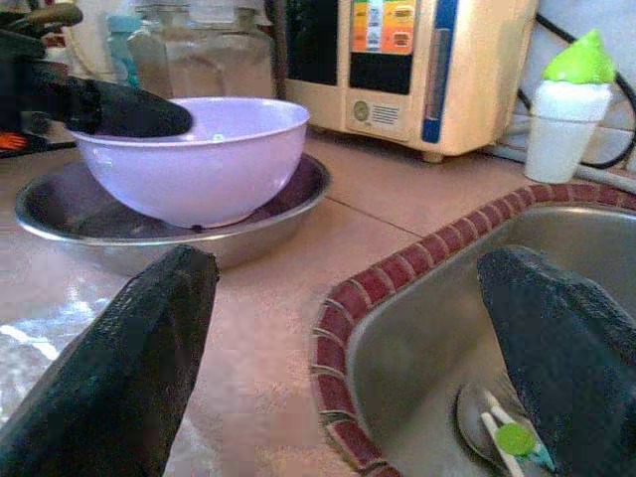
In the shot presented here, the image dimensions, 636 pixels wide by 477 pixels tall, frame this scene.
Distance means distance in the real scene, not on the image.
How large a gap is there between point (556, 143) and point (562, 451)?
0.313 meters

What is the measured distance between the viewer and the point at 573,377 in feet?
0.222

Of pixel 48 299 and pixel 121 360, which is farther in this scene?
pixel 48 299

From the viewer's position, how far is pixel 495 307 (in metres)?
0.093

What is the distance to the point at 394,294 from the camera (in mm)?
216

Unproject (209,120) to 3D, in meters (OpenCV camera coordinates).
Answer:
(-0.084, -0.090, 0.314)

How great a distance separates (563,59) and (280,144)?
0.809 feet

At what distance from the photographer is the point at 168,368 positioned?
2.75 inches

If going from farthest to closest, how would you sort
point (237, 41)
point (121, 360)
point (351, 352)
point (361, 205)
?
1. point (237, 41)
2. point (361, 205)
3. point (351, 352)
4. point (121, 360)

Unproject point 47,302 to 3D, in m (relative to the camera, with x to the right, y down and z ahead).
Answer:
(-0.131, 0.033, 0.194)

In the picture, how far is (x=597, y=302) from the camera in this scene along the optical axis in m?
0.070

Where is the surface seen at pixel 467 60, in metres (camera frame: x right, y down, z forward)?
(0.117, -0.135, 0.306)

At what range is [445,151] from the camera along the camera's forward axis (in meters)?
0.337

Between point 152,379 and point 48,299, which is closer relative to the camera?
point 152,379

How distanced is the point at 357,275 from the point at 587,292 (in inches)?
5.67

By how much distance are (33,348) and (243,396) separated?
9.5 cm

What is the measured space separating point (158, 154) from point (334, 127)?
25.0 cm

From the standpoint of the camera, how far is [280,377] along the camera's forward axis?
154mm

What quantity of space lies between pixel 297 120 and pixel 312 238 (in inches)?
3.36

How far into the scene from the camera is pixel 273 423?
0.446 feet

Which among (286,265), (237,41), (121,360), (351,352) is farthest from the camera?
(237,41)

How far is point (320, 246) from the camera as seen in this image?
0.242 meters

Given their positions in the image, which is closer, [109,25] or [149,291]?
[149,291]
